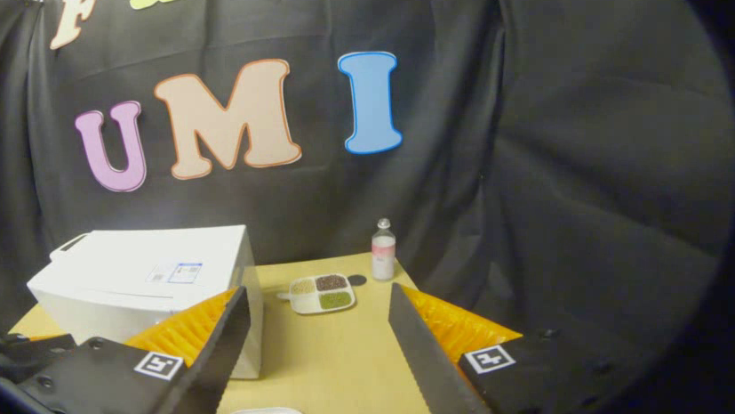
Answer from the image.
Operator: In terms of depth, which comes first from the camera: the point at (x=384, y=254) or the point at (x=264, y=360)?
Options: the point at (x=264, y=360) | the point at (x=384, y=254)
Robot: the point at (x=264, y=360)
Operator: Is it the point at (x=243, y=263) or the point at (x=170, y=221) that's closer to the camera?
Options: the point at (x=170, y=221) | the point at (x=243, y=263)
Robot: the point at (x=243, y=263)
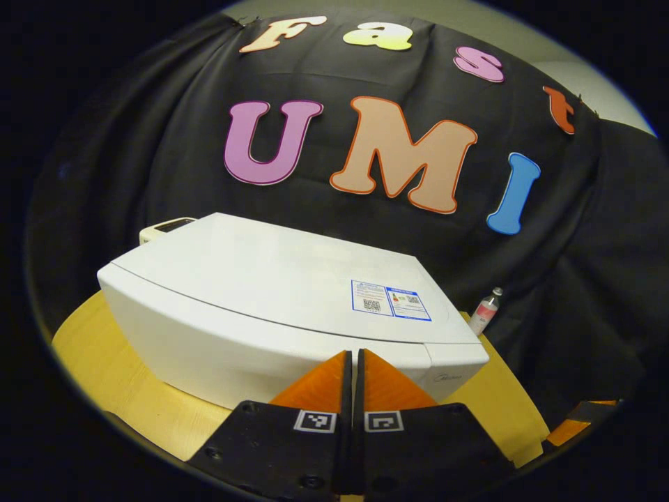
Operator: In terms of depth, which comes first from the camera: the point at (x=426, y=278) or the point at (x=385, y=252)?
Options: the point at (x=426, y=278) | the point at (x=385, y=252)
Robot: the point at (x=426, y=278)
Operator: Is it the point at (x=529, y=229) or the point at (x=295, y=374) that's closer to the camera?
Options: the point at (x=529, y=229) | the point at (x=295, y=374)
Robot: the point at (x=295, y=374)
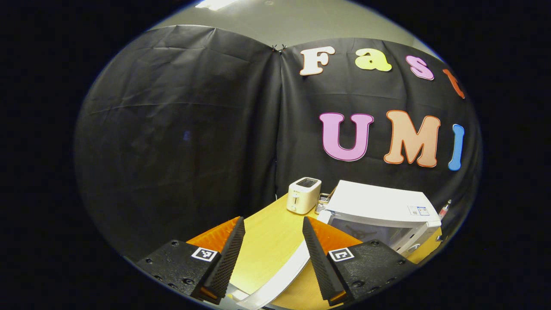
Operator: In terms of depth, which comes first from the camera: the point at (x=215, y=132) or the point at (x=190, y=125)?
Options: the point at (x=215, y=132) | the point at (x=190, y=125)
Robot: the point at (x=190, y=125)
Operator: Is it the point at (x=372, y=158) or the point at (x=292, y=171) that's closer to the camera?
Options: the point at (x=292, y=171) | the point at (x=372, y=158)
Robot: the point at (x=372, y=158)
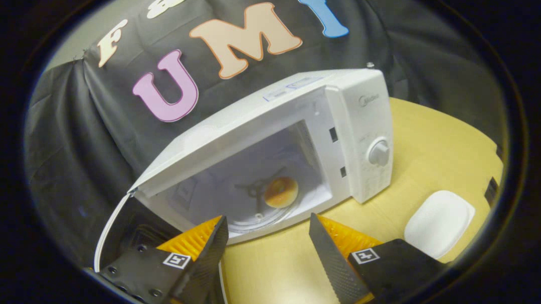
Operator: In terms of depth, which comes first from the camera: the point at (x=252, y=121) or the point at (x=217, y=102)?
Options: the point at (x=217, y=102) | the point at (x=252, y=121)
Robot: the point at (x=252, y=121)
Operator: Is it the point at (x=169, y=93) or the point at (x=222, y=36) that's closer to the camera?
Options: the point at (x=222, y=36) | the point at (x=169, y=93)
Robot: the point at (x=222, y=36)
